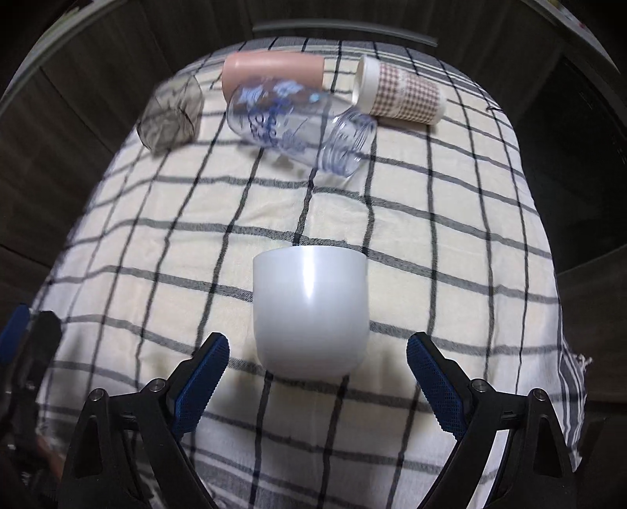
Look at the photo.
Which has the larger distance to the camera, the plain white cup at pixel (310, 309) or the pink cup at pixel (270, 73)?
The pink cup.
Find the real distance, not the image one, between the checked cloth at pixel (196, 219) and the spot at pixel (449, 403). (in inches)
Approx. 8.8 inches.
depth from camera for the brown-checked paper cup at pixel (400, 94)
(in inches)
Approx. 7.1 inches.
how far apart the plain white cup at pixel (310, 309) and the pink cup at pixel (270, 73)
(in inches)
Approx. 9.3 inches.
How much is the distance from the brown-checked paper cup at pixel (400, 94) to the spot at pixel (342, 182)? (in inches)
Approx. 4.5 inches.
The checked cloth at pixel (196, 219) farther than the spot at pixel (274, 399) by? (in inches)
Approx. 1.6 inches.
How far apart are the spot at pixel (274, 399) and the spot at pixel (332, 170) in real space, point to point? (in inches)
Approx. 7.2 inches.
